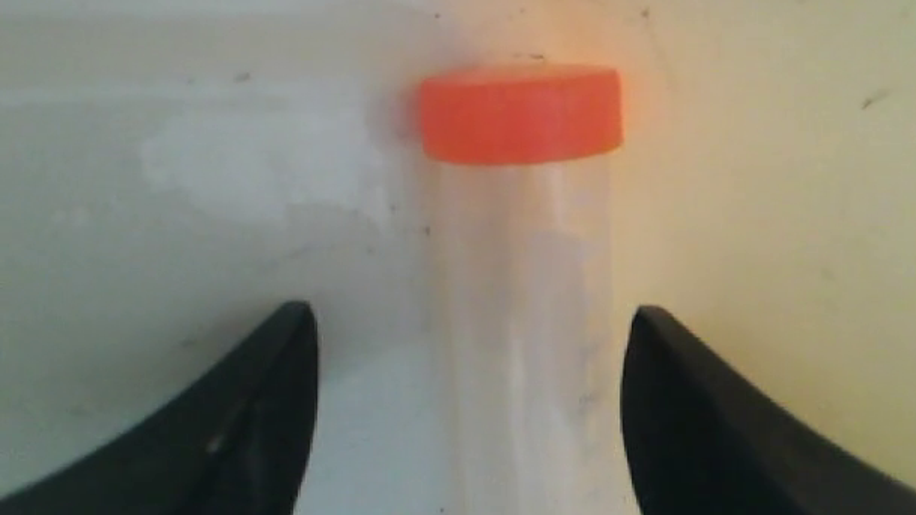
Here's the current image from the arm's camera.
> What left/right and up/down correction puts the orange-capped tube at pixel <530, 395> dead ahead of the jaws in centimeters?
right: 1.0 centimetres; down: 1.9 centimetres
> remaining TCP advance to the orange-capped tube at pixel <530, 395> in centimeters?
1.4 centimetres
